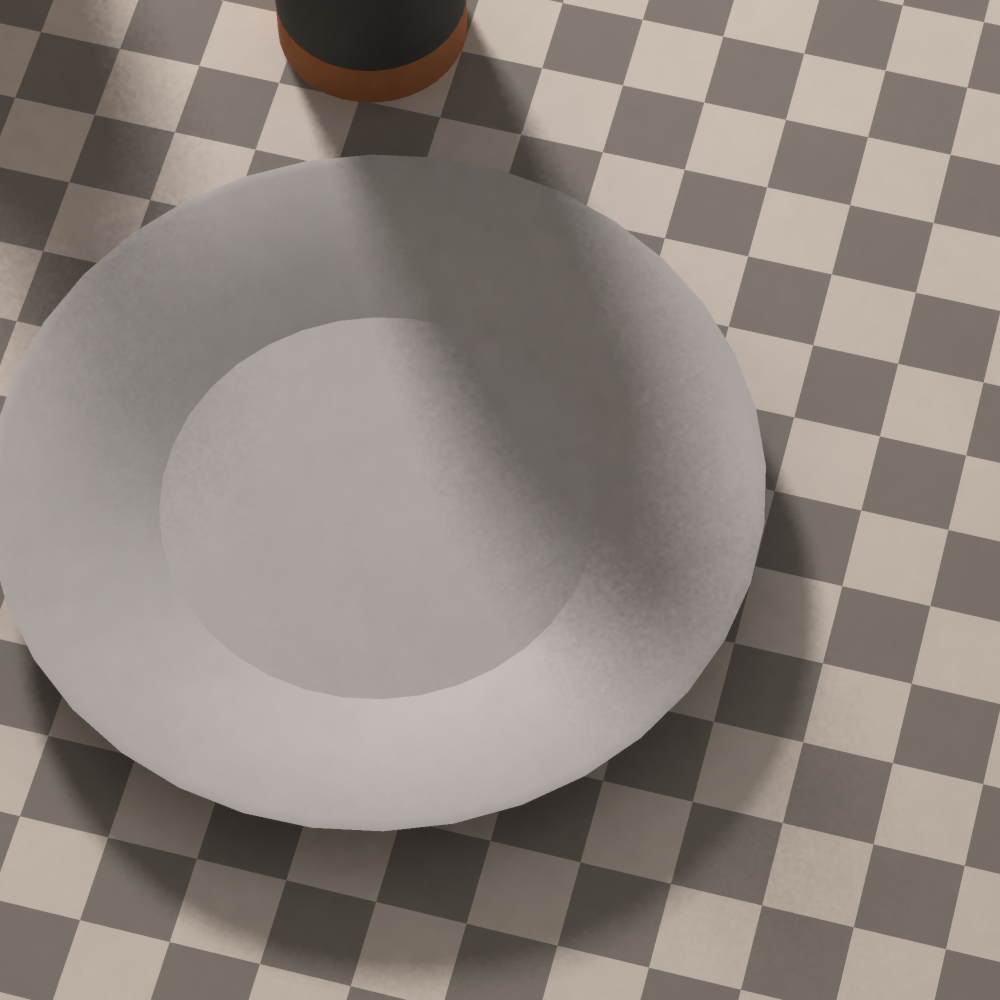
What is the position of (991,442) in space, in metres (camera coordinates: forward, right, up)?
(1.056, 0.129, 0.015)

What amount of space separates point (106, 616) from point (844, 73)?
0.860 feet

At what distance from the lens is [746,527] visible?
1.024 meters

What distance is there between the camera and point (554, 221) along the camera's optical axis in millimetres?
1071

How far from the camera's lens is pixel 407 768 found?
0.996m

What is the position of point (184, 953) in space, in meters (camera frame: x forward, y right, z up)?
(0.986, -0.077, -0.111)

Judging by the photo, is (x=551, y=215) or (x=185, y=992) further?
(x=551, y=215)

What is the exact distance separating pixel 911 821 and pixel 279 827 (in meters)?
0.157

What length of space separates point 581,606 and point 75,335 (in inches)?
5.98

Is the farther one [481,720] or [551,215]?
[551,215]

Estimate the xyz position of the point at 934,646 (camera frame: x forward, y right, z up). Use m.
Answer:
(1.026, 0.111, -0.037)

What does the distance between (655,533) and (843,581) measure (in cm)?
5.0

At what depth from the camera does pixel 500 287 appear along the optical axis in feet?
3.508

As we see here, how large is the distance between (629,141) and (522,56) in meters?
0.041

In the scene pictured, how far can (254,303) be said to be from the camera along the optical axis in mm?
1068

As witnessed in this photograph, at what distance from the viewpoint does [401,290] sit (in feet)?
3.517

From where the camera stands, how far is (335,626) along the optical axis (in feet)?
3.364

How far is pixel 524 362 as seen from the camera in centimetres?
106.4

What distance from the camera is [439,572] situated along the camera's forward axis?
1033mm

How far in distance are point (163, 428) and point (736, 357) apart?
0.501 feet
